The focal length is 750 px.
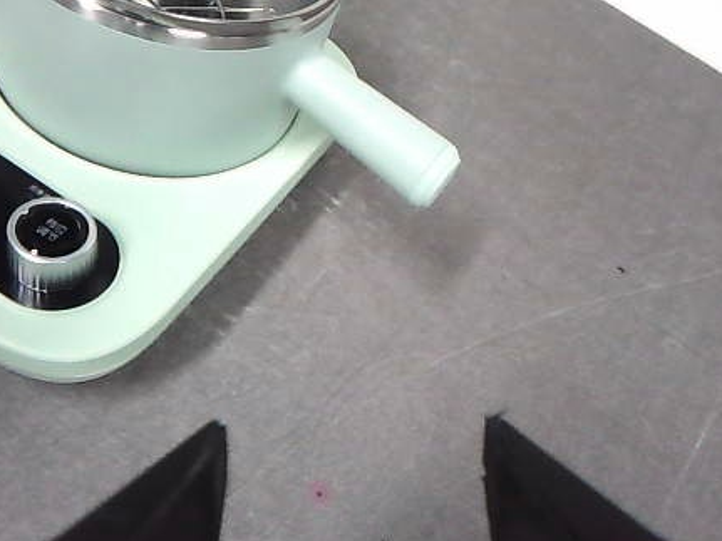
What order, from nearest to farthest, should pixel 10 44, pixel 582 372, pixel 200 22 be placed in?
pixel 200 22, pixel 10 44, pixel 582 372

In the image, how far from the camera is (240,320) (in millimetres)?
385

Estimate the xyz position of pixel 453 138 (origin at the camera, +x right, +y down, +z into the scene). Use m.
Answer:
(0.063, -0.090, 0.512)

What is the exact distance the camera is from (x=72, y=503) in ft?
1.029

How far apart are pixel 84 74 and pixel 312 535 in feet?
0.719

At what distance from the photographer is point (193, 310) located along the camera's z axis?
1.243 feet

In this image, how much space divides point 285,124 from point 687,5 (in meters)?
0.454

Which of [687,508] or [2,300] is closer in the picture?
[2,300]

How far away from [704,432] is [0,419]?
1.228ft

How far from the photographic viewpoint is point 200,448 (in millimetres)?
110

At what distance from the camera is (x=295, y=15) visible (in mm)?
300

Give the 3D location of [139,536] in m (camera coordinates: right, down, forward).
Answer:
(-0.025, 0.030, 0.085)

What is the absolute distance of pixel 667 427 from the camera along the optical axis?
43.7 centimetres

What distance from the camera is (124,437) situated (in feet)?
1.098

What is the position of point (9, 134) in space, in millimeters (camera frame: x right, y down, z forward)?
(-155, -60, 333)

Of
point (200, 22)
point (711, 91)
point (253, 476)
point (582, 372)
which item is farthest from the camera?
point (711, 91)

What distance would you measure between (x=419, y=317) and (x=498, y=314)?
0.170 ft

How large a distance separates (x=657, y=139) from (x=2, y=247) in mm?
478

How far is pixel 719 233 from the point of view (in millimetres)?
549

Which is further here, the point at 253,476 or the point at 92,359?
the point at 253,476

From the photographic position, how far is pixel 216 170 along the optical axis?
1.171 feet

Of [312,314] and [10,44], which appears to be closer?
[10,44]

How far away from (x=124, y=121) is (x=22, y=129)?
0.180 feet
